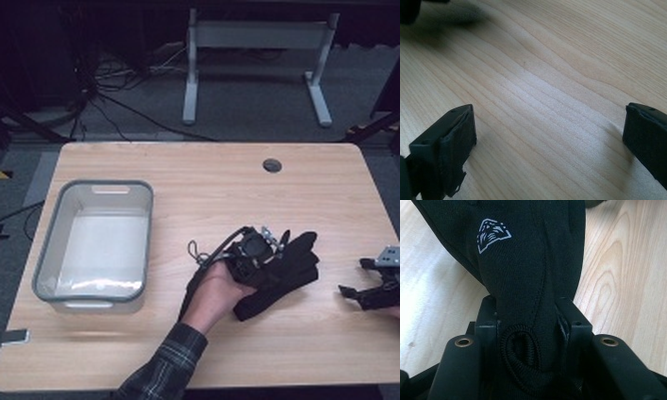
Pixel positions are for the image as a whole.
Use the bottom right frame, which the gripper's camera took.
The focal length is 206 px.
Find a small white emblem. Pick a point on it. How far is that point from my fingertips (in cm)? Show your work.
Where the fingertips would meet: at (528, 316), depth ≈ 11.2 cm
Small white emblem: at (493, 235), depth ≈ 9.4 cm
Ahead = object depth − fingertip depth = 9.4 − 11.2 = -1.8 cm
Right of the fingertips ≈ -1.7 cm
Down from the fingertips ≈ -3.8 cm
Distance = √(ahead² + right² + down²) = √((-1.8)² + (-1.7)² + (-3.8)²) = 4.5 cm
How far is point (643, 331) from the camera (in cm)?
17.4
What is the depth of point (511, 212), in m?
0.095
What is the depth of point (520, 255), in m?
0.091
